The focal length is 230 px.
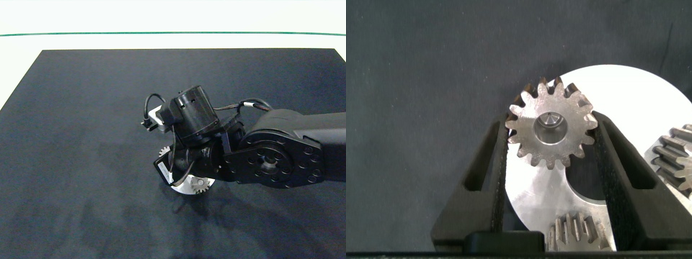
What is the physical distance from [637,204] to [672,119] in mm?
100

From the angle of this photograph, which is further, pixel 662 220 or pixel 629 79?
pixel 629 79

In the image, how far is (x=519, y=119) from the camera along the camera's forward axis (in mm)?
105

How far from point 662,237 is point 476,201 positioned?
5.3 cm

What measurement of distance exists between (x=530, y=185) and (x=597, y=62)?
9.3 centimetres

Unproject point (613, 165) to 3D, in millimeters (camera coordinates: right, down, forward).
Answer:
(35, 13, 86)

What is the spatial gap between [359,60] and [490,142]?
138 mm

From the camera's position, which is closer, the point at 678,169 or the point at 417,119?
the point at 678,169

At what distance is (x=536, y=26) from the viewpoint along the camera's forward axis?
0.152 m

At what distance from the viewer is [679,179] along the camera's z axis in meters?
0.127

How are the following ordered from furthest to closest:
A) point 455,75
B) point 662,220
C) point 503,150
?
point 455,75
point 503,150
point 662,220

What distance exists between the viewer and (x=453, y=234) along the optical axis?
6.4 cm

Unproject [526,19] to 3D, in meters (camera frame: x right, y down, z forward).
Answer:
(0.005, -0.072, 0.152)

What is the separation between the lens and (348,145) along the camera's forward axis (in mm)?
182

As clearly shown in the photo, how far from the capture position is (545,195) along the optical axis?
16.1 cm

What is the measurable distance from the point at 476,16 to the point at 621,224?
0.482 feet

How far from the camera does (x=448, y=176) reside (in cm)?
17.6

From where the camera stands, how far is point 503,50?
15.7cm

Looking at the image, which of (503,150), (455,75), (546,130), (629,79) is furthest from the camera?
(455,75)

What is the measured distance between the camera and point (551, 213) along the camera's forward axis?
16.2 cm

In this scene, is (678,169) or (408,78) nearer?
(678,169)

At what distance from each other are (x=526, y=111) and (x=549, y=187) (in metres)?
0.076

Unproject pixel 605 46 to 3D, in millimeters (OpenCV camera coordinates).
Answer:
(55, -53, 148)
